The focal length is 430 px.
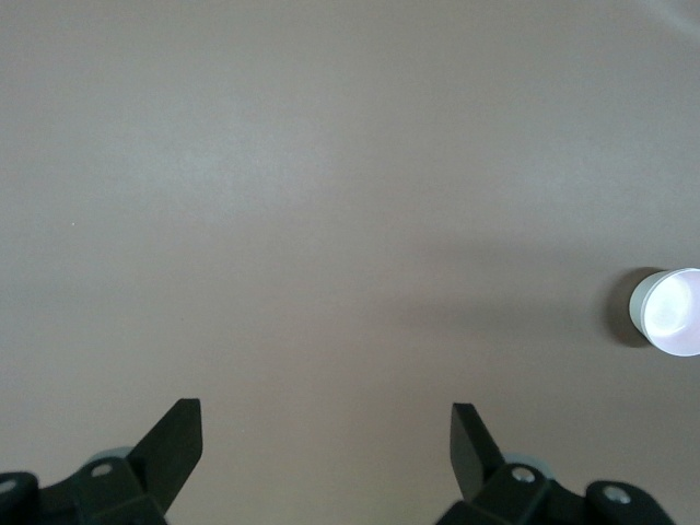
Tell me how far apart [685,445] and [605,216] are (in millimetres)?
368

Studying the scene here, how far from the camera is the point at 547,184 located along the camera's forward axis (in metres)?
0.59

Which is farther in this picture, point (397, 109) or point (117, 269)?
point (117, 269)

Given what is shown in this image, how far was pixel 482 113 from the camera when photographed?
0.57 meters

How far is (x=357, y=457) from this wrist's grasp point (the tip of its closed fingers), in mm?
536

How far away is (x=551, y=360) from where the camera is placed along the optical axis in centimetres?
61.8

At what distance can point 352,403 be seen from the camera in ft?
2.09

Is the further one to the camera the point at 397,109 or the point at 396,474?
the point at 396,474

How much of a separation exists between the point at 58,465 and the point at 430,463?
585 mm

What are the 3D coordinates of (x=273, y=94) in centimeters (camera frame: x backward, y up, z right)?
(-57.7, 23.6, -10.9)

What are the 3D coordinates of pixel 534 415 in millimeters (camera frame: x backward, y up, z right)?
(-629, -221, 270)

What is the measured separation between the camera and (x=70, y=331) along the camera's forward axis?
0.63 metres

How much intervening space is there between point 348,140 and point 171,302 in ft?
1.14

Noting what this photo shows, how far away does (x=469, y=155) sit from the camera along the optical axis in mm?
584

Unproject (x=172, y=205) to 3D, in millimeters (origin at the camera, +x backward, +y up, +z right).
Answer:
(-602, 89, -258)

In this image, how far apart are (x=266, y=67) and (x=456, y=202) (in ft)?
1.05

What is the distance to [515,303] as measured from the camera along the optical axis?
2.000 ft

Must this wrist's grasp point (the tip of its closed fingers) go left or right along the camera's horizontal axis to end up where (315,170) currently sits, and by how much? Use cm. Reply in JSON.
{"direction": "left", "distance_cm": 4.2}

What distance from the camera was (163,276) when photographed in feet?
2.03

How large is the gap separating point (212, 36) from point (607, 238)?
612 mm

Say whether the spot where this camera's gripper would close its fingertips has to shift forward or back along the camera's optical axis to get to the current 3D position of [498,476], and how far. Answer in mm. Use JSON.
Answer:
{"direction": "back", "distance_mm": 53}

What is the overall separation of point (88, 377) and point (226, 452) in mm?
241

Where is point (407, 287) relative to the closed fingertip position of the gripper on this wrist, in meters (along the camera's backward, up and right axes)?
(-0.447, 0.034, 0.088)

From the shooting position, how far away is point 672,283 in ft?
1.88

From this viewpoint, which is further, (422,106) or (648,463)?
(648,463)
